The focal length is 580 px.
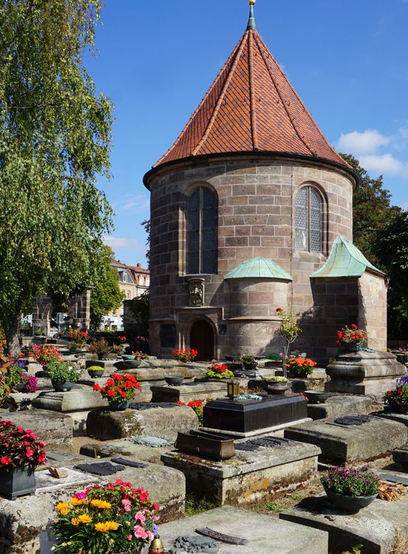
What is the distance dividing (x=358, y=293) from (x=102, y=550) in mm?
17649

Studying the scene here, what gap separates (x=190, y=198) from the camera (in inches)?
884

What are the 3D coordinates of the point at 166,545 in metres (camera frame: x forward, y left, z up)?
(4.45, 0.28, -2.03)

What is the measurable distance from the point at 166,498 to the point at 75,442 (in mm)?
3811

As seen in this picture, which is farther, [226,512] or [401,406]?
[401,406]

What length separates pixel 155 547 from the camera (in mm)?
3927

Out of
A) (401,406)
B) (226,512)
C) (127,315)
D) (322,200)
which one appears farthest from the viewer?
(127,315)

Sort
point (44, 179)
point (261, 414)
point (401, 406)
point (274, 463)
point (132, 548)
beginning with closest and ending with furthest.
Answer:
point (132, 548), point (274, 463), point (261, 414), point (401, 406), point (44, 179)

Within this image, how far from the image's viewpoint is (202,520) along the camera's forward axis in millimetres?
5073

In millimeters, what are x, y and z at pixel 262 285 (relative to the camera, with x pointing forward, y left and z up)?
(20344, -2054, -280)

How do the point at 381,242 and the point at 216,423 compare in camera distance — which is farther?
the point at 381,242

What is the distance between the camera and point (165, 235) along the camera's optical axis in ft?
75.3

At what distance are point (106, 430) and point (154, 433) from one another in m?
0.78

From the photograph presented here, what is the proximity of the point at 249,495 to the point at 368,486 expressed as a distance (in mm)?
1521

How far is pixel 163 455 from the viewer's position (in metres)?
7.41

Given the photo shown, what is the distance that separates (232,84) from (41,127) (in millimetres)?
12445

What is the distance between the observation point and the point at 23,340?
109 feet

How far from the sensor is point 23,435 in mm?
5436

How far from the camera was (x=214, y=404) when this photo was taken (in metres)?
8.77

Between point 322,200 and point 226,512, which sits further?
point 322,200

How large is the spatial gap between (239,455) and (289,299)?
14126 millimetres

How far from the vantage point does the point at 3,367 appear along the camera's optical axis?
17.7 ft

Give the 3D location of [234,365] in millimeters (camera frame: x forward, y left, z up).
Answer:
(17846, -925, -2719)
